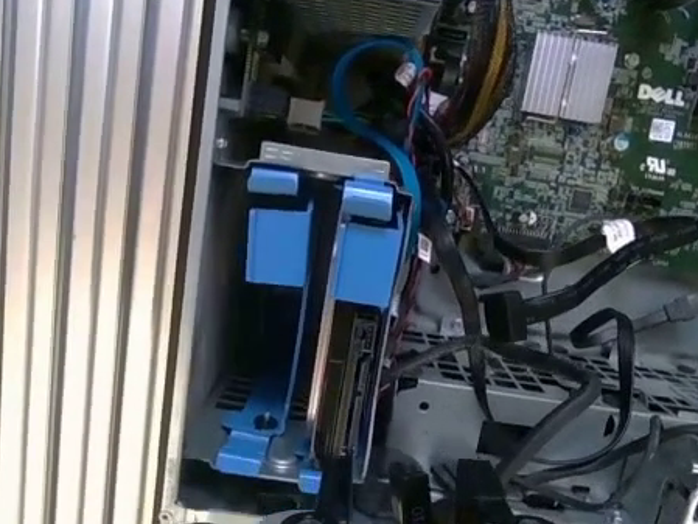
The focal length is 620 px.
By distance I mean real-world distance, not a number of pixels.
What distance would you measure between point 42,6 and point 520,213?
0.293m

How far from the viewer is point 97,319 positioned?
0.384 meters

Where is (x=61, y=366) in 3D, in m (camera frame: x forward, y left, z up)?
(0.389, 0.184, -0.067)

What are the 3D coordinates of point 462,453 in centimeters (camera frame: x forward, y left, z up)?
(28.6, -5.4, -9.1)

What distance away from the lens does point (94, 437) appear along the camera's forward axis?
0.398m

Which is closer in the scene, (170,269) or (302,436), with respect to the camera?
(302,436)

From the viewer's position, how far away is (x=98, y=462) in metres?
0.401

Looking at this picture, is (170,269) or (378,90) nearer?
(378,90)

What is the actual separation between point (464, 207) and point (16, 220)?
0.878ft

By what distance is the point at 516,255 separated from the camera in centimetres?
33.8

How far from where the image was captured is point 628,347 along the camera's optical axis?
286mm

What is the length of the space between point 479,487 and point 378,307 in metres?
0.094

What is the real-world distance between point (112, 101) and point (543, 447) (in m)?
0.300

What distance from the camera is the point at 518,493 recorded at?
10.53 inches

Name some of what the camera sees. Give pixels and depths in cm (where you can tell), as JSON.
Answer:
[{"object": "disk", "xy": [356, 364], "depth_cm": 21.6}, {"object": "black cable connector", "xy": [409, 510]}]

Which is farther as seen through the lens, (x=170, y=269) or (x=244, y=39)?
(x=170, y=269)

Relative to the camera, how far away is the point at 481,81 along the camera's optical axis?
0.861 ft

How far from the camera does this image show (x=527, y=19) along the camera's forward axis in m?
0.328
